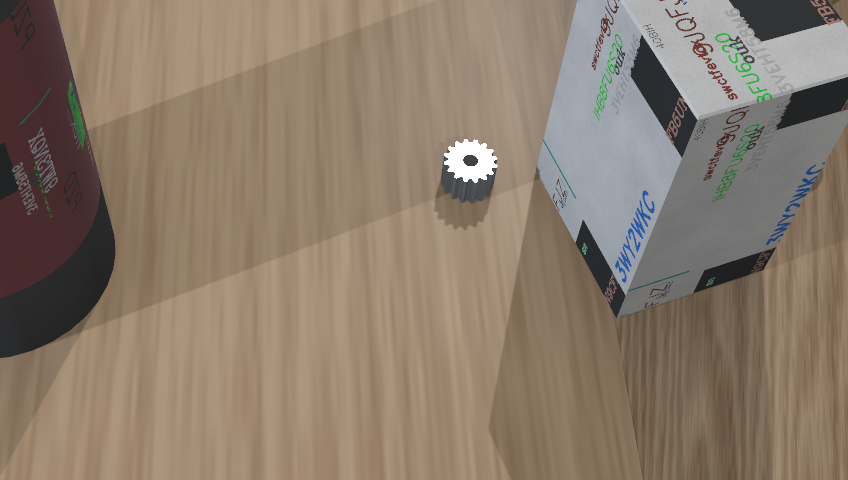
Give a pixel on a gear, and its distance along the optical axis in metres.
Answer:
(468, 171), 0.488 metres

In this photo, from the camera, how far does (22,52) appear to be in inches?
13.54

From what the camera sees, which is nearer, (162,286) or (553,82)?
(162,286)

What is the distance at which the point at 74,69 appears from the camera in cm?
52.2

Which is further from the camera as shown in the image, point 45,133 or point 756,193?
point 756,193

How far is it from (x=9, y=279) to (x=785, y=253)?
30.0 centimetres

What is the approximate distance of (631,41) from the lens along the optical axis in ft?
1.298

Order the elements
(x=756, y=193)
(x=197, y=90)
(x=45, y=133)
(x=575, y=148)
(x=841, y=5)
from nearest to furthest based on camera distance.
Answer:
(x=45, y=133)
(x=756, y=193)
(x=575, y=148)
(x=197, y=90)
(x=841, y=5)

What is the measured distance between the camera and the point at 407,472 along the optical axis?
43.1 cm

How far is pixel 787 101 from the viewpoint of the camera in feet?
1.252

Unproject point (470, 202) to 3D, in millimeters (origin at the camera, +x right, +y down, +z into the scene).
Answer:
(19, -15, 497)

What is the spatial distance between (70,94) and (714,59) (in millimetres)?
205

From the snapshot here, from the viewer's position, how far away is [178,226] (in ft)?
1.580

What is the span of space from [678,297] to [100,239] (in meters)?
0.223

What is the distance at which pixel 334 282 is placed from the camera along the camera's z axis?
472 mm

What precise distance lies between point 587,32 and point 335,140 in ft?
0.431

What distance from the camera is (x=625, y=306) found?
46.5cm

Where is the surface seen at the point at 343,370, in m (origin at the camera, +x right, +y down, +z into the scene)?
(-0.030, 0.049, 0.452)
